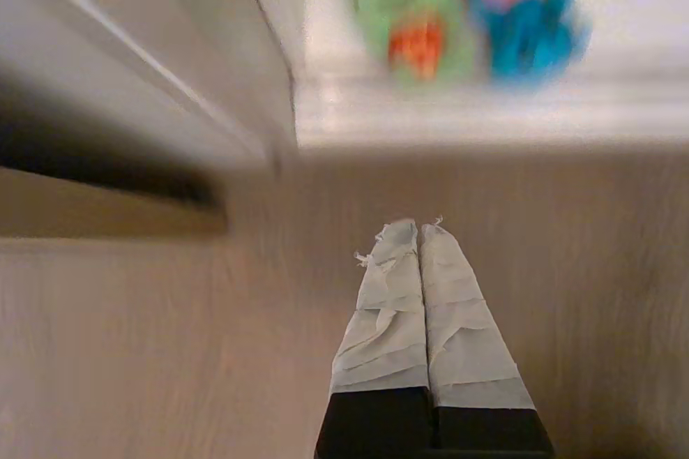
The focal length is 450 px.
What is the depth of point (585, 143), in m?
0.702
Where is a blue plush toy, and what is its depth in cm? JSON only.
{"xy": [538, 40], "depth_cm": 54.7}
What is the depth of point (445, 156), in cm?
69.8
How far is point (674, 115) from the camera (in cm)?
63.8
